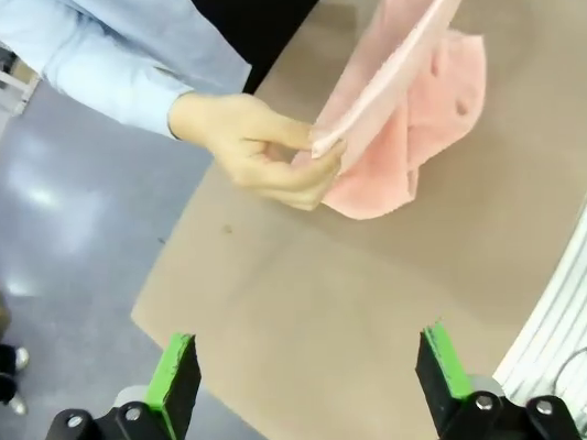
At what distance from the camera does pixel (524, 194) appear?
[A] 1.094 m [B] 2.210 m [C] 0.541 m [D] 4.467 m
C
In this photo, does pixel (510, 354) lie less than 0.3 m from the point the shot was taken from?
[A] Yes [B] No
B
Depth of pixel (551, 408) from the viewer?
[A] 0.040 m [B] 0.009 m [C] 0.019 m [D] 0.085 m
D
